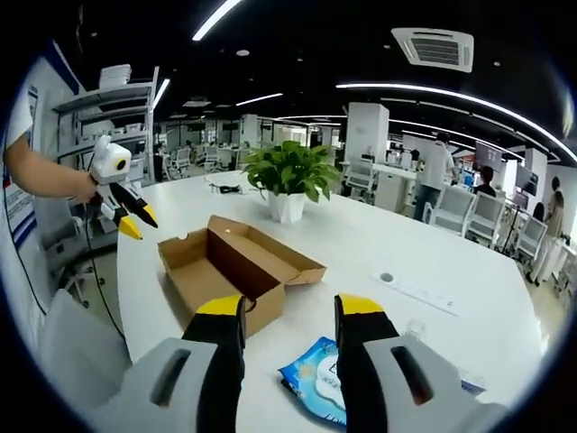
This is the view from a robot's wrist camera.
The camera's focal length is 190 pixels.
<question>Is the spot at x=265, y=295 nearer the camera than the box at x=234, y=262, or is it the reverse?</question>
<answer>Weighing the spot at x=265, y=295 against the box at x=234, y=262 for camera distance, the nearer is the spot at x=265, y=295.</answer>
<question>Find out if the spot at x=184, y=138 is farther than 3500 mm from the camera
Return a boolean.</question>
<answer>true</answer>
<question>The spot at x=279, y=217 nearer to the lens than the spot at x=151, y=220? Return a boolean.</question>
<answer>false</answer>
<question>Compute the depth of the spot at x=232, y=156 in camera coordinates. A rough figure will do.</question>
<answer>The distance from the camera to the spot at x=232, y=156 is 5774 mm.</answer>
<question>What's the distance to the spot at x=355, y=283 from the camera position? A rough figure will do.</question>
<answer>The camera is separated from the spot at x=355, y=283 by 442 mm.</answer>
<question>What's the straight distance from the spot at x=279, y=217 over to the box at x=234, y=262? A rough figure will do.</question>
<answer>A straight line from the spot at x=279, y=217 to the box at x=234, y=262 would be 364 mm long.</answer>
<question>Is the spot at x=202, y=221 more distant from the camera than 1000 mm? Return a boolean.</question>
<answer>false</answer>
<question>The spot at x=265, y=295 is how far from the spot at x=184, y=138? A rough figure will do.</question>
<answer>The distance from the spot at x=184, y=138 to the spot at x=265, y=295 is 6839 mm.</answer>
